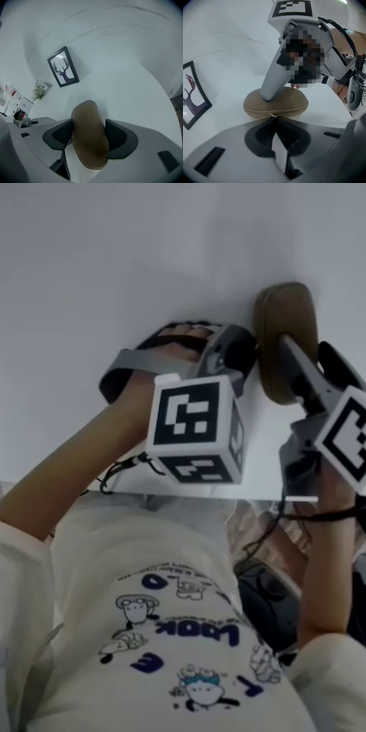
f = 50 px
**Question:** Please compute the straight-line distance between the case near [89, 139] and point [47, 90]. Round it.
**Answer:** Around 54 centimeters, point to point.

**Question:** What's nearer the camera in this picture, point [118, 84] or point [99, 129]?
**Answer:** Point [99, 129], I think.

**Question:** camera to the case near [89, 139] longer than camera to point [47, 90]? Yes or no?
**Answer:** no

**Question:** Measure the straight-line distance from point [69, 135] to point [79, 71]. Round it.
**Answer:** Looks like 33 centimeters.

**Question:** Quick one: point [69, 135] nearer the lens than point [78, 63]? Yes or no?
**Answer:** yes

**Question:** Say which is more distant from the camera: point [79, 71] or point [122, 64].
**Answer:** Farther: point [79, 71]

